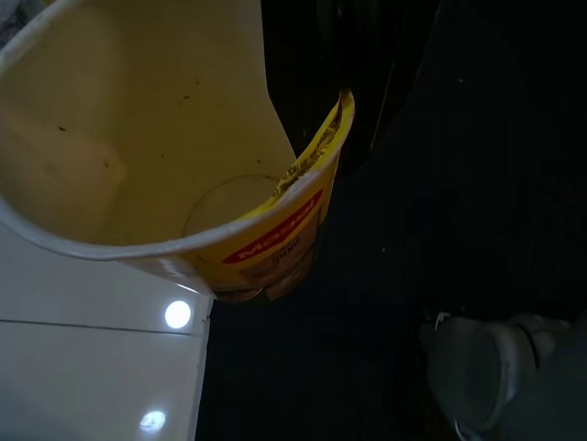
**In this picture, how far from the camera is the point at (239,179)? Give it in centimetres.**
15.1 cm

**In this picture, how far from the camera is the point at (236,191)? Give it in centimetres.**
14.9 cm

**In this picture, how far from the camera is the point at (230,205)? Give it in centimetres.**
14.6 cm

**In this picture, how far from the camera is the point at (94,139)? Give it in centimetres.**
9.7 cm

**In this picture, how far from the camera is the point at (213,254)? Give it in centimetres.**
6.2 cm

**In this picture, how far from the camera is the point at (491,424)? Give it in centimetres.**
29.8 cm

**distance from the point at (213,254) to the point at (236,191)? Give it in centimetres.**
9.0 cm

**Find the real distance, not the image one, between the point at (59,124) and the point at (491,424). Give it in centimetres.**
35.8 cm

